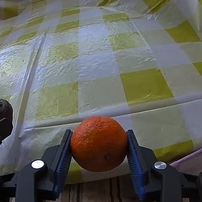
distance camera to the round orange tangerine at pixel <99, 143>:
97mm
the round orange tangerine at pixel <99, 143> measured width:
39mm
